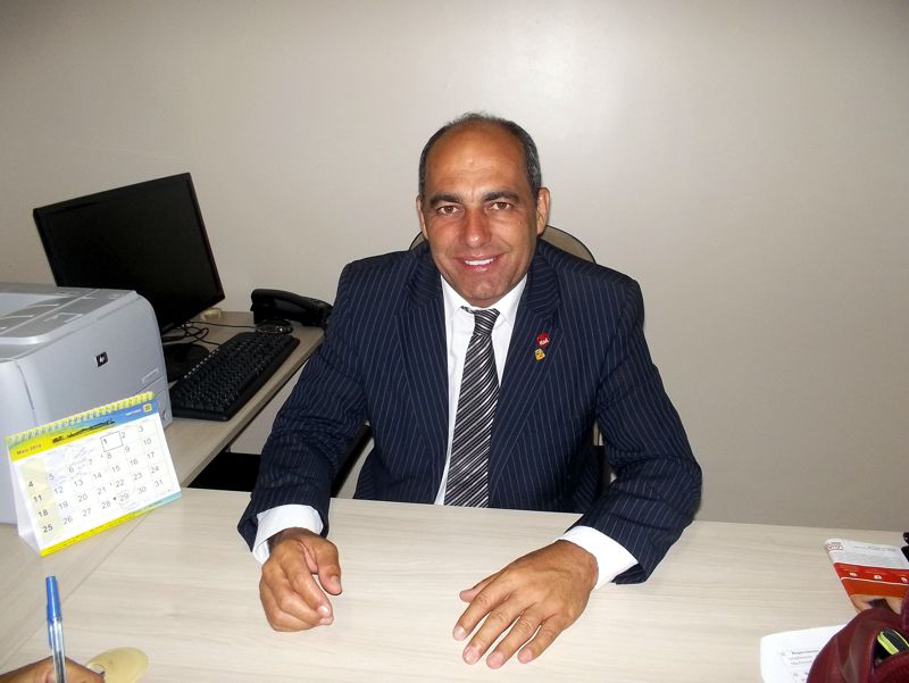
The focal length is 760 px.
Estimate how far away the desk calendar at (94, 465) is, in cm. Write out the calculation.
Endpoints: (14, 503), (170, 452)
True span ~ 22.7 cm
Apparent span = sqrt((170 - 14)**2 + (503 - 452)**2) = 164 px
Distance = focal length * true span / apparent span = 760 * 22.7 / 164 = 105.2 cm
